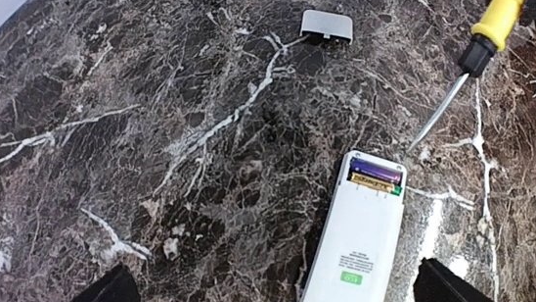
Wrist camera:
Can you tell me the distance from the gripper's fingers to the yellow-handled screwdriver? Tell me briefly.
Around 14.1 cm to the yellow-handled screwdriver.
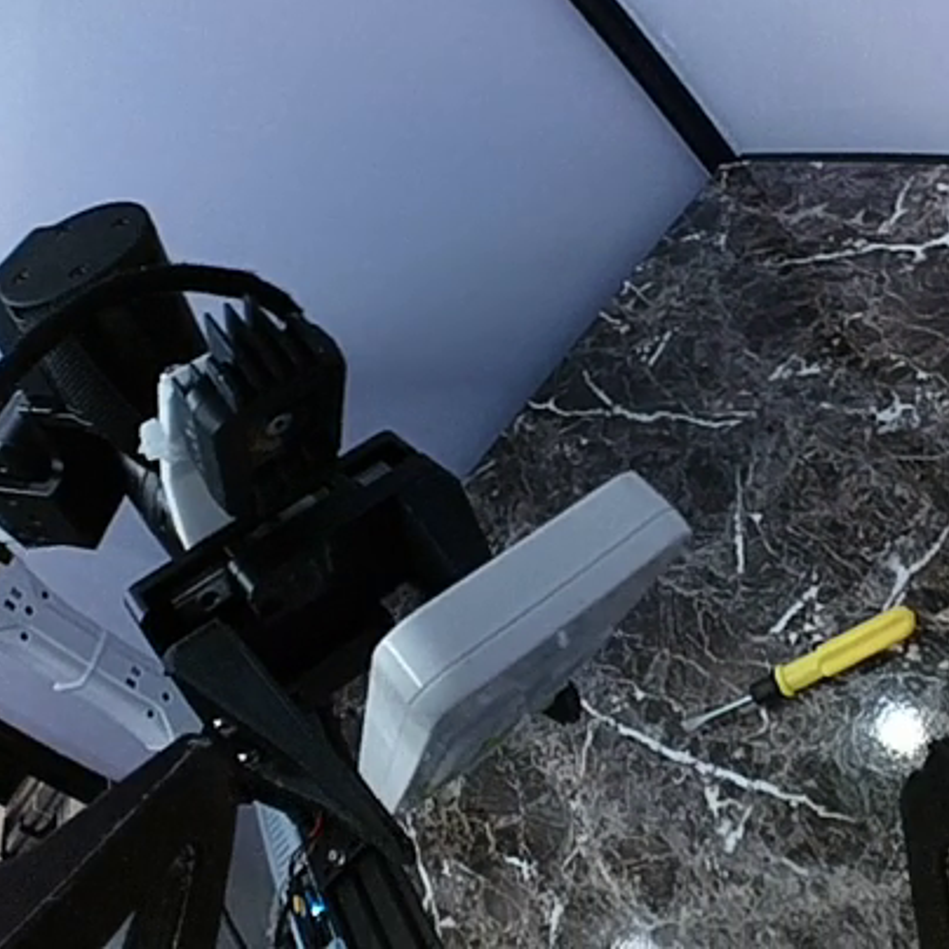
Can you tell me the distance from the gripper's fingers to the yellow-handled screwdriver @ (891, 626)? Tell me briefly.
Around 34.6 cm to the yellow-handled screwdriver.
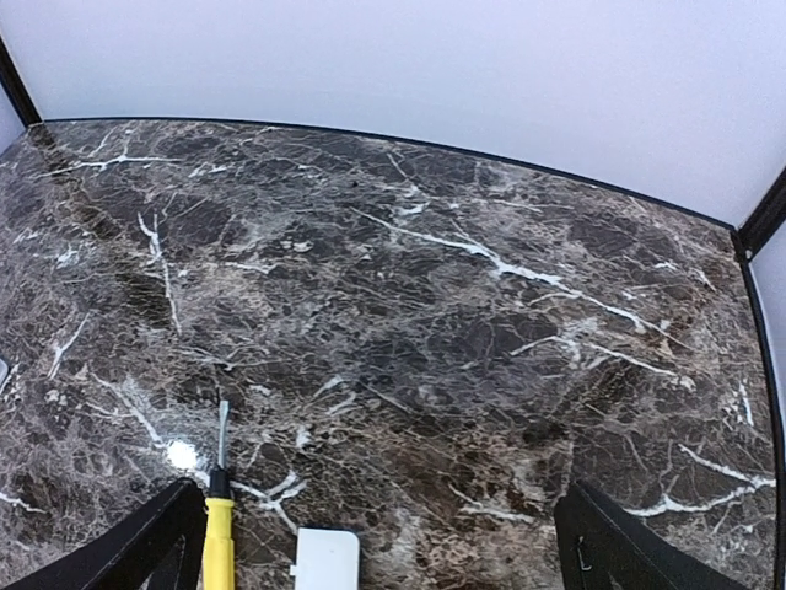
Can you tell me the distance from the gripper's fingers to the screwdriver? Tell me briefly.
Around 18.2 cm to the screwdriver.
